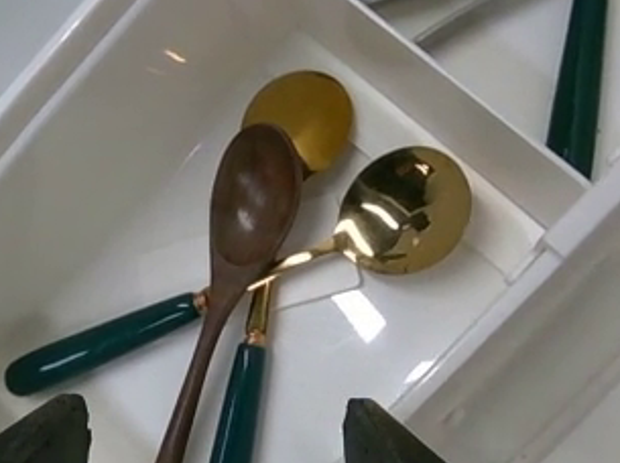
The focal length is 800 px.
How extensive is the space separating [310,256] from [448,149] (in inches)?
2.37

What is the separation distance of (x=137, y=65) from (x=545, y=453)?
17.9cm

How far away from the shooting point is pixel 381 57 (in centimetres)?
25.5

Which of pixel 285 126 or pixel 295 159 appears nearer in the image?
pixel 295 159

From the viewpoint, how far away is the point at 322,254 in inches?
10.98

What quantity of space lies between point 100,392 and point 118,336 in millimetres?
27

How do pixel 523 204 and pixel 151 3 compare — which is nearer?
pixel 151 3

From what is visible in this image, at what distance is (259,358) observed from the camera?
0.276 metres

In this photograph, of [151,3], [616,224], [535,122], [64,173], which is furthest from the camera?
[535,122]

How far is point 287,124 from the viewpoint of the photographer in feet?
0.946

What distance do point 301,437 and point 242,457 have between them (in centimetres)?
2.2

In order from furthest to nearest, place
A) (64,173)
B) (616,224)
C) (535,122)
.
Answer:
(535,122), (64,173), (616,224)

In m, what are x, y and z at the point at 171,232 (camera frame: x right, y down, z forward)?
(-0.053, 0.001, 0.303)

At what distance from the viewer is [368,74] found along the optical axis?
11.19 inches

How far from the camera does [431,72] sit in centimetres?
23.0

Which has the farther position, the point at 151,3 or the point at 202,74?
the point at 202,74

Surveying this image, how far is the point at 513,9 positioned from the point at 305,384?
5.85 inches

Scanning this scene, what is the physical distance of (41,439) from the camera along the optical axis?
0.113m

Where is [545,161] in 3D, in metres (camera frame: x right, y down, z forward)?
(0.062, -0.018, 0.219)

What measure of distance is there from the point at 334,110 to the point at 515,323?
11.7cm

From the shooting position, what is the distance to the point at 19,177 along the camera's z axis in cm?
24.4

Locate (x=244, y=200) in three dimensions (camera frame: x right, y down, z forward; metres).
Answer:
(-0.022, -0.010, 0.268)

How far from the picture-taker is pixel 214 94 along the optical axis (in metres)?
0.296
